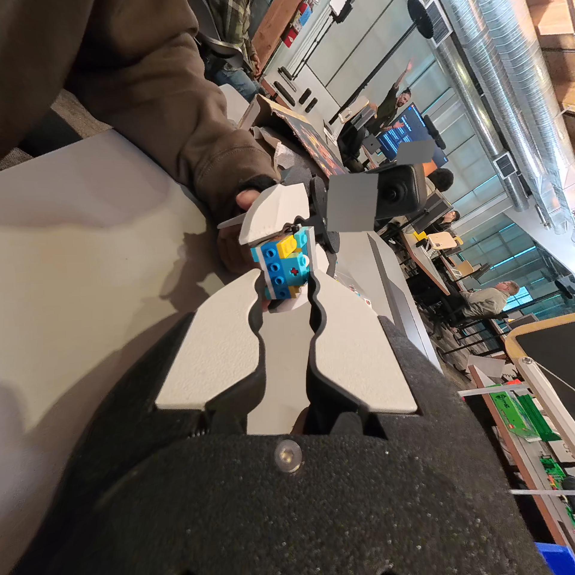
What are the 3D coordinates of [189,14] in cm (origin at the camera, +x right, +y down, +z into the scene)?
(-10.3, -28.7, 25.4)

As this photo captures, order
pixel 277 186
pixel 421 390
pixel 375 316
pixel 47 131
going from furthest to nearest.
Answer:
pixel 47 131 > pixel 277 186 > pixel 375 316 > pixel 421 390

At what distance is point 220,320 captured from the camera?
0.296 feet

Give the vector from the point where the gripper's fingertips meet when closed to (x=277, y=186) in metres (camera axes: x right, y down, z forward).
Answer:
(-0.006, -0.057, 0.011)

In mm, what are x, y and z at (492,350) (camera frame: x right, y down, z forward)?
(3750, 1160, 4419)

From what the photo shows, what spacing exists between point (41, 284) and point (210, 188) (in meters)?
0.17

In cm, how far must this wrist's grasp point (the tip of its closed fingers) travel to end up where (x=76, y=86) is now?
30.9

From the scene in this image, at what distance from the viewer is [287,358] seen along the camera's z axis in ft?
0.86

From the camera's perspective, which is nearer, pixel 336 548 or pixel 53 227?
pixel 336 548

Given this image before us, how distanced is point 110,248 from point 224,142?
6.26 inches

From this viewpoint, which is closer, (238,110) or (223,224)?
(223,224)

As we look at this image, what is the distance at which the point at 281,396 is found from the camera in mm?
230

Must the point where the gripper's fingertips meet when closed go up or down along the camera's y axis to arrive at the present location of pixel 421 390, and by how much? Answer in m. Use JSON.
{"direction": "down", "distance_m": 0.037}

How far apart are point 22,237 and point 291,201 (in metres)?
0.18

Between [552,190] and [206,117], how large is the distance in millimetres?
7115

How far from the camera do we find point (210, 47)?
1.342 feet

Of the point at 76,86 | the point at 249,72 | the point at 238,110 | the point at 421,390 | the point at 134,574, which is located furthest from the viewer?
the point at 249,72

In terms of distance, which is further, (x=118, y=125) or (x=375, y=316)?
(x=118, y=125)

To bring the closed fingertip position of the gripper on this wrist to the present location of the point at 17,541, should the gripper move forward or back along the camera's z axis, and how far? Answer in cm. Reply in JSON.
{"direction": "back", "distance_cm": 4.4}

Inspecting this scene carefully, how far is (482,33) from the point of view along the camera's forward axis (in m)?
3.50

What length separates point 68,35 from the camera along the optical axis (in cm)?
18.0

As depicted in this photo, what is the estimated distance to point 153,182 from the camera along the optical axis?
0.26m

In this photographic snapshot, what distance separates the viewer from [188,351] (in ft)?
0.25

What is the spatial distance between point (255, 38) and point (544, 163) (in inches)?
211.93

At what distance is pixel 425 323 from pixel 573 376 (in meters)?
3.90

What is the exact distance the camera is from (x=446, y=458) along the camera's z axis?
0.05 metres

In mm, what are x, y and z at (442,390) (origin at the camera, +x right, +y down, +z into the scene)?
(44, 29, 68)
